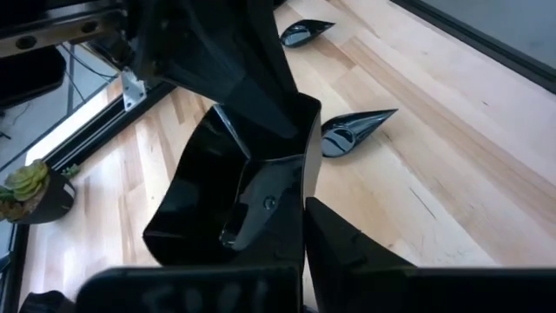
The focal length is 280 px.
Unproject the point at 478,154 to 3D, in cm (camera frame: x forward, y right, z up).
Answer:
(25.6, 18.2, 0.4)

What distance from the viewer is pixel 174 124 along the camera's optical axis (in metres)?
0.469

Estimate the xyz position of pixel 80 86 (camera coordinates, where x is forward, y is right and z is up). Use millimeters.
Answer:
(2741, -1970, 714)

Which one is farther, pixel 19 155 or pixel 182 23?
pixel 19 155

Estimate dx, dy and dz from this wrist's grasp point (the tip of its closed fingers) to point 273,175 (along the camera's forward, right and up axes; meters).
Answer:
(0.038, -0.014, 0.011)

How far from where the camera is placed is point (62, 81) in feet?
0.391

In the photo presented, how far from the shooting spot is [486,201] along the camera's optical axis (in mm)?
238

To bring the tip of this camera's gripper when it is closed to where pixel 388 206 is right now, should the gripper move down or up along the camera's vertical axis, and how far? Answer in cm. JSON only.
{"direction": "down", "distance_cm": 2.7}

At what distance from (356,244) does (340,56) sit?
35.5 centimetres

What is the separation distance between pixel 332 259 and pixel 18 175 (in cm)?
58.9

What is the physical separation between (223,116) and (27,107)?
406.0cm

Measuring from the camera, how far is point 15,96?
0.108 metres

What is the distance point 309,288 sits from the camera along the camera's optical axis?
0.882 feet

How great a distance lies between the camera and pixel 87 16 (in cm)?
10.1

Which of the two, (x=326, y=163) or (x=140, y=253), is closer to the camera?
(x=326, y=163)

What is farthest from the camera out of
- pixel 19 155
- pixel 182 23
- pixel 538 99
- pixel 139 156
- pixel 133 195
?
pixel 19 155

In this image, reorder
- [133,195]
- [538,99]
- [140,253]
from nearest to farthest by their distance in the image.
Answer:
[538,99] → [140,253] → [133,195]

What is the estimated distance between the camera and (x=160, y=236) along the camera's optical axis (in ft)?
0.459

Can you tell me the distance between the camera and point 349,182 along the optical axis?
0.977 ft

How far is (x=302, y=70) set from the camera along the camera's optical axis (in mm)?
398

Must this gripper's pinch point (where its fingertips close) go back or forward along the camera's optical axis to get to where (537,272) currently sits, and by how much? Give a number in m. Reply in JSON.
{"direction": "back", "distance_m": 0.073}

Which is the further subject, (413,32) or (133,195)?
(133,195)

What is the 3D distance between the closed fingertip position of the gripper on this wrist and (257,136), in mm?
51

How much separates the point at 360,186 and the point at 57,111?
3.338 meters

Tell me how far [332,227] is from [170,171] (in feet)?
1.272

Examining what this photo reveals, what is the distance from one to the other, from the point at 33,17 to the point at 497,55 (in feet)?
1.212

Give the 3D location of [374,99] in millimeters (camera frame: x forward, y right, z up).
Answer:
(329, 111, 70)
